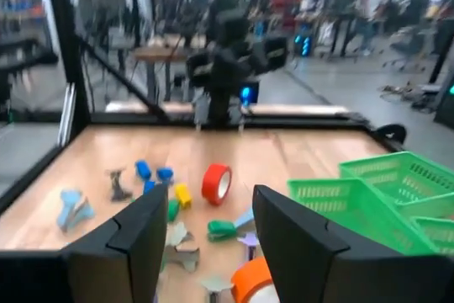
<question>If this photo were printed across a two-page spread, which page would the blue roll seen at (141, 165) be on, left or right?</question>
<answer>Left.</answer>
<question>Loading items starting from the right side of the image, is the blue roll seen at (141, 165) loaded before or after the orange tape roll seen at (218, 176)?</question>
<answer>After.</answer>
